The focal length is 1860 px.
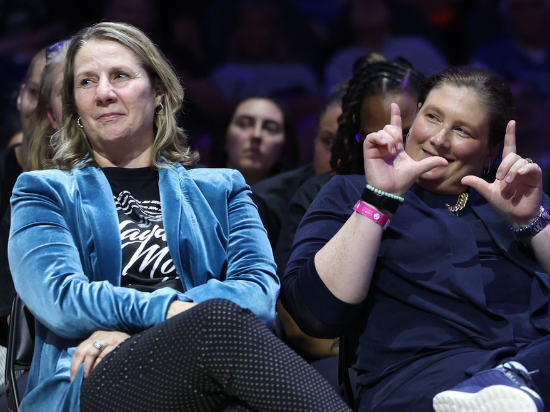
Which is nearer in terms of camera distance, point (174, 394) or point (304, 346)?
point (174, 394)

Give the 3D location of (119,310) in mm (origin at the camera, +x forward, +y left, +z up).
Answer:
(4003, 335, -225)

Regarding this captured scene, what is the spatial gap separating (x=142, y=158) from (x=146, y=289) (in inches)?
22.7

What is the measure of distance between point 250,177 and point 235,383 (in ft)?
14.4

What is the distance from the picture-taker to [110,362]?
3.80m

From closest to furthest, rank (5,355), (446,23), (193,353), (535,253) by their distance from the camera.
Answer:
(193,353) < (535,253) < (5,355) < (446,23)

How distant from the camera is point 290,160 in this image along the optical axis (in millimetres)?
8085

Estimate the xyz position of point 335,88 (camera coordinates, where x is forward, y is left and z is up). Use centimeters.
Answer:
(690, -23, 43)

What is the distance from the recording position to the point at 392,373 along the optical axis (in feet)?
13.5

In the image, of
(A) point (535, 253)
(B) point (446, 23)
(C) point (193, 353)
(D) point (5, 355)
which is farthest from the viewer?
(B) point (446, 23)

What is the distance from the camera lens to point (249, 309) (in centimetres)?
389

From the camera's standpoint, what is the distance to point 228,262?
4.50m

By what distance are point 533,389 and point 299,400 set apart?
0.48 m

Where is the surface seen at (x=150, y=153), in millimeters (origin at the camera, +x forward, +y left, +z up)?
(4791, 319, 134)

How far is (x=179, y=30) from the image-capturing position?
34.8ft

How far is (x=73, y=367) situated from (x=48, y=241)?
344mm

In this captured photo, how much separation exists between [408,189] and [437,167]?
0.19 metres

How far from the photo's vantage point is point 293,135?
26.7 ft

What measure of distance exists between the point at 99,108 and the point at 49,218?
50cm

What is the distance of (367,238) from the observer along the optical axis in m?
4.01

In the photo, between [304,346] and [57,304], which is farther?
[304,346]

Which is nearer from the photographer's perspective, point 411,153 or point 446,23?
point 411,153

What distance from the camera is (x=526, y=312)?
14.0ft
